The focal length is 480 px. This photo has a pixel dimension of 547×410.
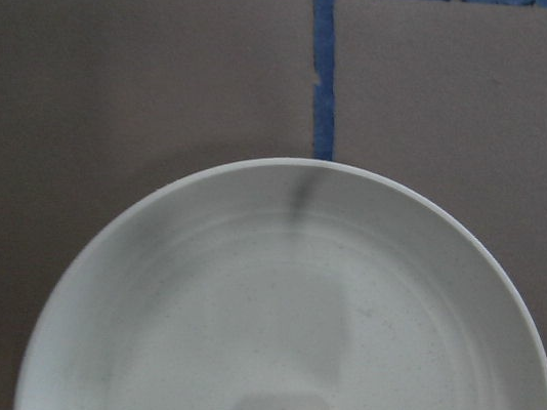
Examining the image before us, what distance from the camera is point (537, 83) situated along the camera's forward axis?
0.737ft

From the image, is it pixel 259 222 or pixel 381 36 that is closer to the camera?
pixel 259 222

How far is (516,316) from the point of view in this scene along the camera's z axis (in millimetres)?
189

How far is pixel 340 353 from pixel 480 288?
0.205 feet

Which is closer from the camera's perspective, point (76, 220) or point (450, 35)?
point (76, 220)

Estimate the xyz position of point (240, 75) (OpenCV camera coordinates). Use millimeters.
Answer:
(-15, -58, 211)

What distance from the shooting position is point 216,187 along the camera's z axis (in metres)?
0.183

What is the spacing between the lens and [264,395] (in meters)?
0.198

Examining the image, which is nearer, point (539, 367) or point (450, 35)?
point (539, 367)

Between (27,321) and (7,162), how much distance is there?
6.8 cm

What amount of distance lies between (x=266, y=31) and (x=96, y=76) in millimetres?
78

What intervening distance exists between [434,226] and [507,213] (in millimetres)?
49

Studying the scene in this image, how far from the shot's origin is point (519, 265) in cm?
21.7

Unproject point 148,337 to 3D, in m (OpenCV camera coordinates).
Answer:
(-0.051, 0.054, 0.193)

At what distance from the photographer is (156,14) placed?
20.9cm

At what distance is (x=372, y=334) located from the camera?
204mm

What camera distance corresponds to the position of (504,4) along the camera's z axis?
0.226 meters

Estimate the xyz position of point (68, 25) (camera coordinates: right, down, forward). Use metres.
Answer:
(-0.090, -0.079, 0.205)

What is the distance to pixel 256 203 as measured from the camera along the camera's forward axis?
193 mm

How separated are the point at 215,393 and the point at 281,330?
3.7 cm

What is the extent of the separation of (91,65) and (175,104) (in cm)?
4.0
